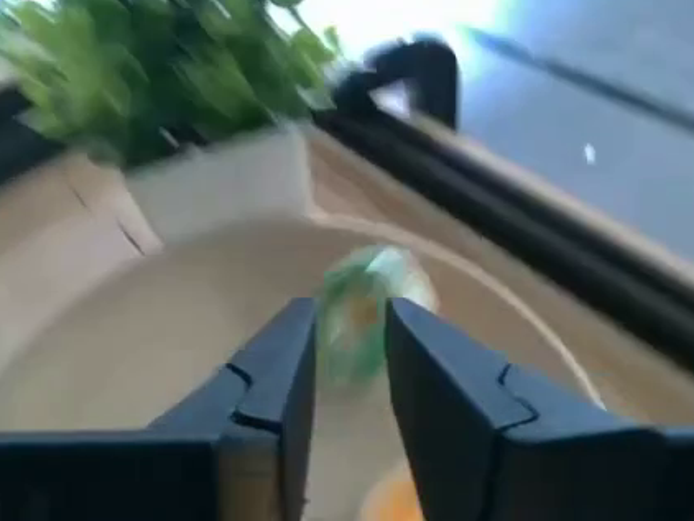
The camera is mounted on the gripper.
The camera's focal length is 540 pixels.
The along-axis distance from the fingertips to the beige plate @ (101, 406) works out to 4.5 centimetres.
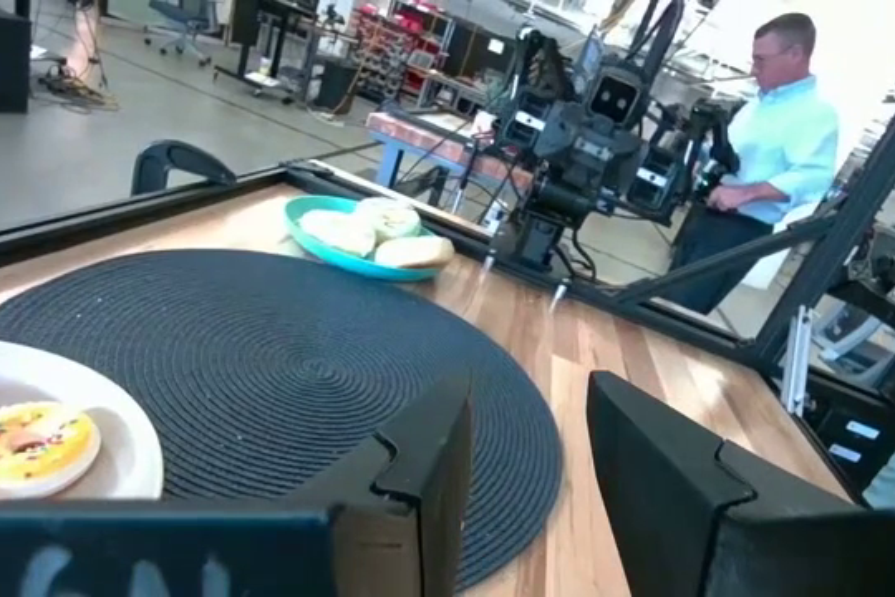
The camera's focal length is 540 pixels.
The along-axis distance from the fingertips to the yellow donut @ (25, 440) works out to 9.6 centimetres.
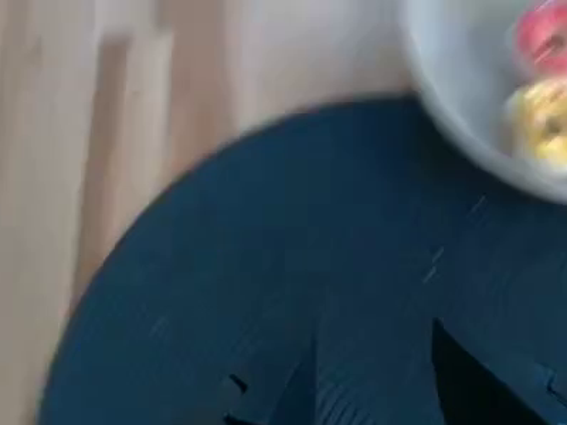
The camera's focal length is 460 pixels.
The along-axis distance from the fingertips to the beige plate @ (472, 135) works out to 12.2 centimetres.
